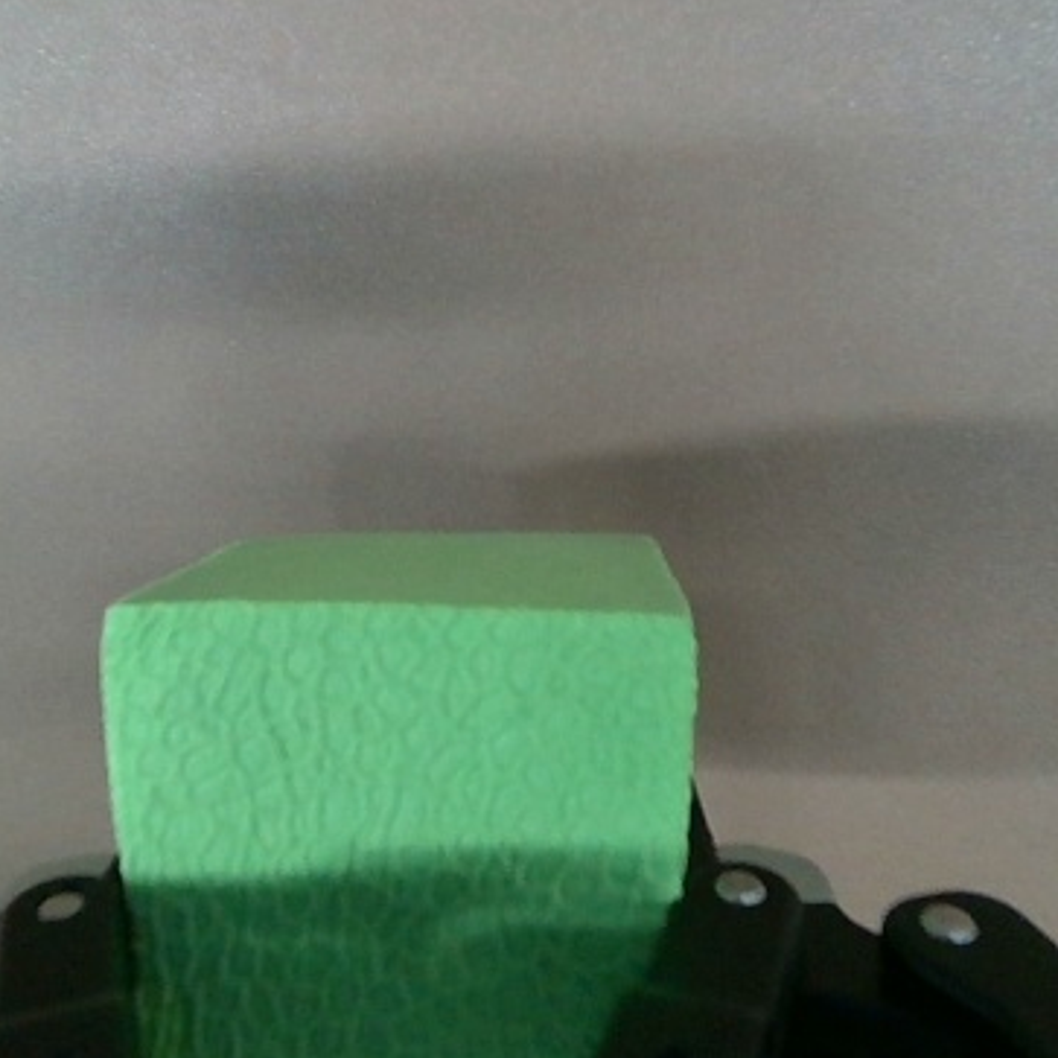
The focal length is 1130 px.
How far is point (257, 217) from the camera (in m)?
0.215
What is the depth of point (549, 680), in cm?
11.0
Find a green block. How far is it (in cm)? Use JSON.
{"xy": [403, 753], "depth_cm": 11.2}
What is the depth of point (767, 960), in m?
0.101
